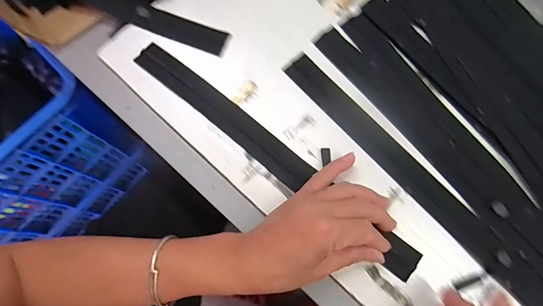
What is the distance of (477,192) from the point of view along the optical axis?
13.37 inches

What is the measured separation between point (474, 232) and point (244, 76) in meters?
0.27

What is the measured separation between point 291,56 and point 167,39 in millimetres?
139

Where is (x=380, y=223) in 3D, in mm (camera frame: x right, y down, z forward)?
(98, 63, 322)

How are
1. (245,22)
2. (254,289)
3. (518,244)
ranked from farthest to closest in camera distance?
(245,22)
(518,244)
(254,289)

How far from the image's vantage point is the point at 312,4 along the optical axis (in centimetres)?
40.5

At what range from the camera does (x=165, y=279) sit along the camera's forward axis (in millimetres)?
305

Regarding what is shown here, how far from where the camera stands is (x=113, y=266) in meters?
0.31

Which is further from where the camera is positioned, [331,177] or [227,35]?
[227,35]

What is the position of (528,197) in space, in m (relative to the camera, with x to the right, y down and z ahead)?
(0.236, 0.041, 0.330)

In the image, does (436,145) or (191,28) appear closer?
(436,145)

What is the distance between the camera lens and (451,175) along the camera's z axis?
0.35 m

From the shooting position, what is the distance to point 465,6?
398 millimetres

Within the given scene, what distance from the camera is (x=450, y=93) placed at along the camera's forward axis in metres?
0.37

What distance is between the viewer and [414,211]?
34.4cm

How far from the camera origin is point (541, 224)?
0.33 meters

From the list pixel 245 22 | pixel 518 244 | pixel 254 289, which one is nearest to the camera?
pixel 254 289

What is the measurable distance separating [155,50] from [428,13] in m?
0.30

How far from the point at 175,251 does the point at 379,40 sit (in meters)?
0.30

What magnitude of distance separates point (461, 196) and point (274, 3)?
0.28 metres

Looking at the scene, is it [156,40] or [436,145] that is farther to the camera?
[156,40]

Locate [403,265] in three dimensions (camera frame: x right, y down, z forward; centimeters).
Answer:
(12.2, 10.3, 33.1)

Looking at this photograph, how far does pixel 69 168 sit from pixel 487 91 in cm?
68.4
